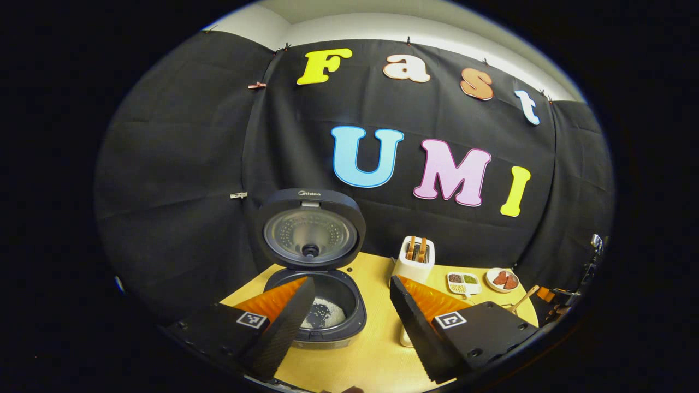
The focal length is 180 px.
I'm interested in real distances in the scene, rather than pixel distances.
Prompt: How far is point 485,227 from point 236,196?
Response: about 127.4 cm

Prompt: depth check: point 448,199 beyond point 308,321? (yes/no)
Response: yes

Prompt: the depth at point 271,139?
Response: about 80.1 cm

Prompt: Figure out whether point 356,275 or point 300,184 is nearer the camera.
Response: point 356,275

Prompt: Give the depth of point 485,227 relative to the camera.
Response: about 65.5 cm

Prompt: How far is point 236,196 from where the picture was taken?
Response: about 78.1 cm

